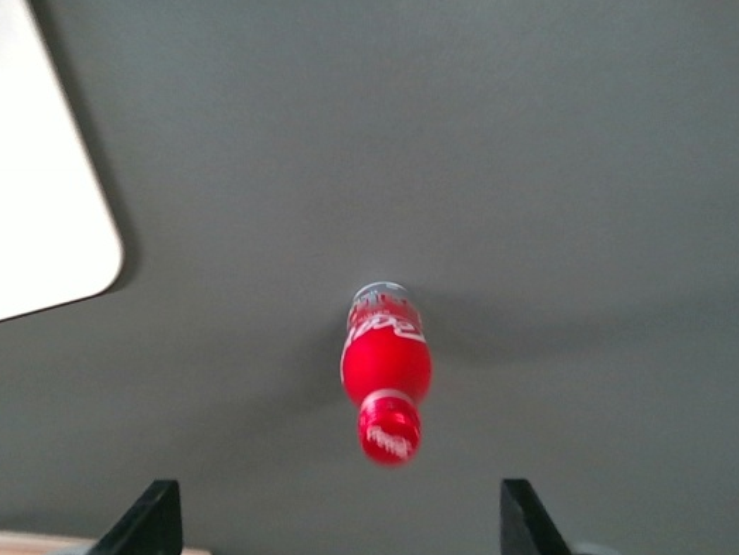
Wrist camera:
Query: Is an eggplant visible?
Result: nope
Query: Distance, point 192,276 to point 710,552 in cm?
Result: 48
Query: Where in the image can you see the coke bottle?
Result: 385,370
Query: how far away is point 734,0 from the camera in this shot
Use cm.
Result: 36
